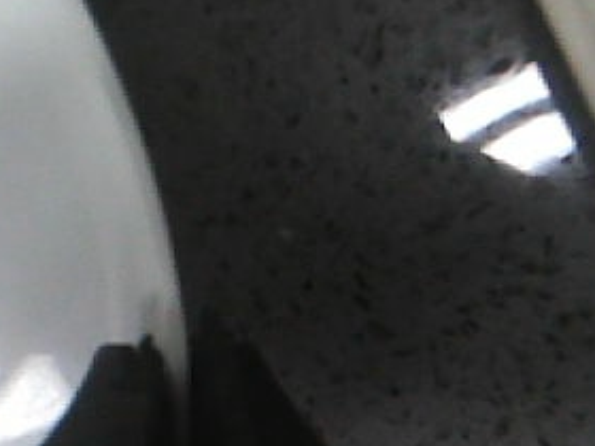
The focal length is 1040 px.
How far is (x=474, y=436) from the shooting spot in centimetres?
14.4

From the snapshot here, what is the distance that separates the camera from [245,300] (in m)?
0.140

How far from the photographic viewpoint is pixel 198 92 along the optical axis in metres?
0.132

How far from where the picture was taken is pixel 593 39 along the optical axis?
0.118 m

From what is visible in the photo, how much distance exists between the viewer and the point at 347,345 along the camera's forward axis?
5.56 inches

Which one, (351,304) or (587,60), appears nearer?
(587,60)

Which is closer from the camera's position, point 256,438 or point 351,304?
point 256,438

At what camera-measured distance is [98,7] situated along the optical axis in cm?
12.9

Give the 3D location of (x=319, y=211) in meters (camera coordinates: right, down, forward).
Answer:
(0.003, -0.002, 0.136)

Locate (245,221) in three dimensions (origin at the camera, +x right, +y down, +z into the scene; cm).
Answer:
(-0.7, 0.0, 13.7)

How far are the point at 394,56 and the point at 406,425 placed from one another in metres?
0.050

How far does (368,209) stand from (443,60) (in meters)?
0.021

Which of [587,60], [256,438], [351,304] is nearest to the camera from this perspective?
[256,438]

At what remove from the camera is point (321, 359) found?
0.466ft

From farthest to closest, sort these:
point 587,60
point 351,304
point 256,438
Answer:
point 351,304 → point 587,60 → point 256,438

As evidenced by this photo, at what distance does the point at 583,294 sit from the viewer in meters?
0.138

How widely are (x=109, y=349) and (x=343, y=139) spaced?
0.041 metres

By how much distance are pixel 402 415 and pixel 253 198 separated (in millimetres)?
36

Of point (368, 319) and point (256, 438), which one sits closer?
point (256, 438)

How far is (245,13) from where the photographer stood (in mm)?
130

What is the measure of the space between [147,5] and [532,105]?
4.9cm

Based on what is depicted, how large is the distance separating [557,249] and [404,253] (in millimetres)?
19

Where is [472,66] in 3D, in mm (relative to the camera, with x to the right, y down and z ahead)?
(21, -19, 131)
